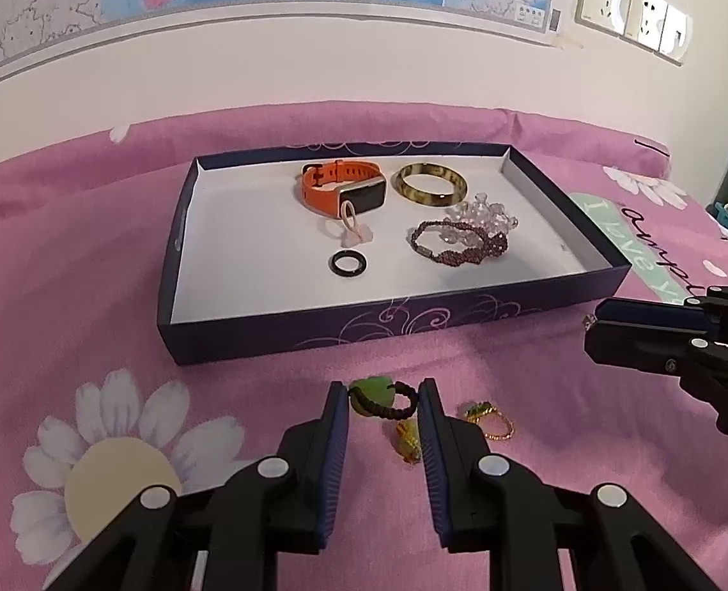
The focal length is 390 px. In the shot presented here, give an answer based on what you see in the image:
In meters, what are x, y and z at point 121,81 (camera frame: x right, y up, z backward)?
(-0.245, 0.212, -0.295)

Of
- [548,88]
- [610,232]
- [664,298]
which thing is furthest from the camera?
[548,88]

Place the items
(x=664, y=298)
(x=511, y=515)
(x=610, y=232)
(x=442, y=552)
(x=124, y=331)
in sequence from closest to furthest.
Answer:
(x=511, y=515) → (x=442, y=552) → (x=124, y=331) → (x=664, y=298) → (x=610, y=232)

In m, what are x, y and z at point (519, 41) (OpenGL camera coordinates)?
(0.175, 0.292, -0.356)

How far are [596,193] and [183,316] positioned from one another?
408 mm

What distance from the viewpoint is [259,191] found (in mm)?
306

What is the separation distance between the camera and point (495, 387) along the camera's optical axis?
0.195 metres

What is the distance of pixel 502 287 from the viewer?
20.5 centimetres

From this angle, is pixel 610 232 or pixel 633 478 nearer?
pixel 633 478

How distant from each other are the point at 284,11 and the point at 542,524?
0.406 meters

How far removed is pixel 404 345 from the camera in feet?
0.692

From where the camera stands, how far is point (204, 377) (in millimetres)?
186

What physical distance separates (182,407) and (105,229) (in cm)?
18.1

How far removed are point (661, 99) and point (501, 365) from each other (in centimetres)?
57.6

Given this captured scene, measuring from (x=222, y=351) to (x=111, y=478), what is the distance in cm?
8.7

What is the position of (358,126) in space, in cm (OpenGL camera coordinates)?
(-0.7, 17.2, -37.6)

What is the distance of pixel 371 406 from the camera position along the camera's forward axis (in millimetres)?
123

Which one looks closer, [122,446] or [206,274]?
[122,446]

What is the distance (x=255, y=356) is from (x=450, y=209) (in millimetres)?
198

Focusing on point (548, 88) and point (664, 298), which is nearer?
point (664, 298)

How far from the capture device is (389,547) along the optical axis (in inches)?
5.32

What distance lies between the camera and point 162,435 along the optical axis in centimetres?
16.0

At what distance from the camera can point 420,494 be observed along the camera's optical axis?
153mm
